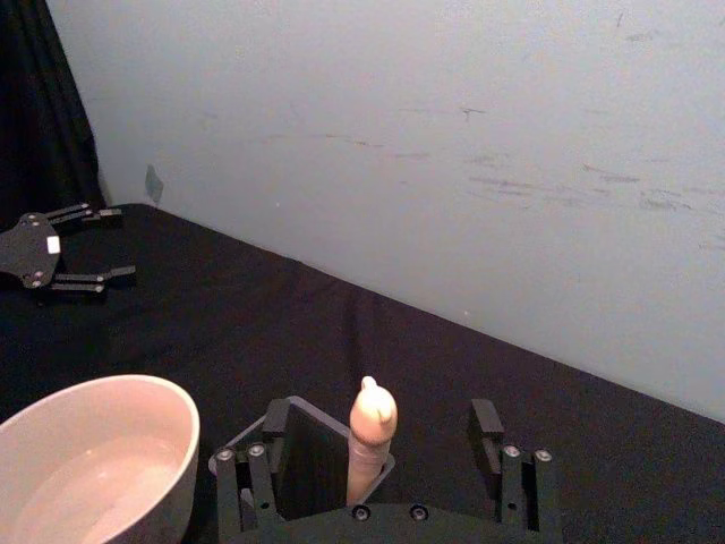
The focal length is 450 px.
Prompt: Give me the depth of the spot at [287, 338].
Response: around 45.7 cm

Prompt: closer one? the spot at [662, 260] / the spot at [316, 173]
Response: the spot at [662, 260]

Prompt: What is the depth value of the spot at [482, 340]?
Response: around 44.7 cm

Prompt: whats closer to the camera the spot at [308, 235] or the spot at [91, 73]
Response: the spot at [308, 235]

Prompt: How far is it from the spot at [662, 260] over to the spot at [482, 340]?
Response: around 17.2 cm

